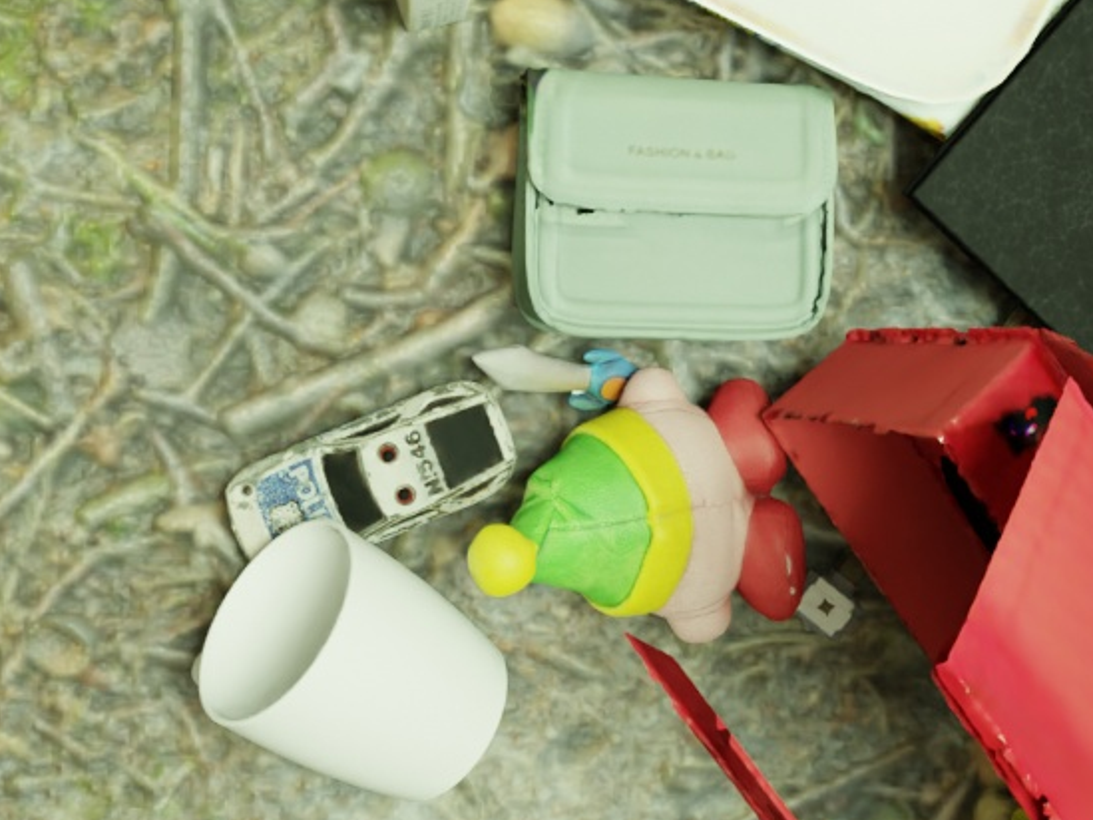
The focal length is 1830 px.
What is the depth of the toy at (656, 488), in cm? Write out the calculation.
Opposite edges: (467, 548), (805, 548)
True size ≈ 12.9 cm
Size in the image = 805 - 467 = 338 px
Depth = focal length * true size / size in the image = 1830 * 12.9 / 338 = 69.8 cm
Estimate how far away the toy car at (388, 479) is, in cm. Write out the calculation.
Opposite edges: (231, 531), (507, 424)
True size ≈ 11.5 cm
Size in the image = sqrt((507 - 231)^2 + (531 - 424)^2) = 296 px
Depth = focal length * true size / size in the image = 1830 * 11.5 / 296 = 71.1 cm
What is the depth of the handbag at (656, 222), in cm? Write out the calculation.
Opposite edges: (513, 204), (833, 204)
True size ≈ 12.5 cm
Size in the image = 833 - 513 = 320 px
Depth = focal length * true size / size in the image = 1830 * 12.5 / 320 = 71.5 cm
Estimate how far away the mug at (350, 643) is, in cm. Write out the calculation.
Opposite edges: (226, 594), (493, 738)
True size ≈ 11.5 cm
Size in the image = sqrt((493 - 226)^2 + (738 - 594)^2) = 303 px
Depth = focal length * true size / size in the image = 1830 * 11.5 / 303 = 69.5 cm
